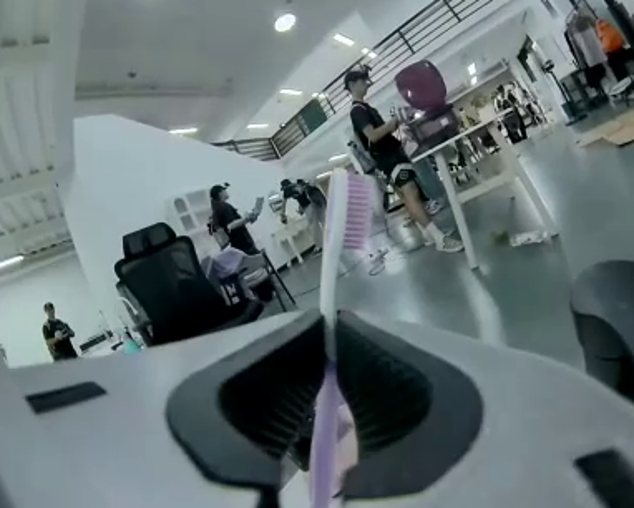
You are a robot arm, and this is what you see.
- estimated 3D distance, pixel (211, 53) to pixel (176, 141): 3.30 m
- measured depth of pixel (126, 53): 3.59 m
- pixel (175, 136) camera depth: 3.80 m
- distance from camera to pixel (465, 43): 3.29 m
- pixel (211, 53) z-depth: 4.83 m
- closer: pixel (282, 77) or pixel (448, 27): pixel (448, 27)
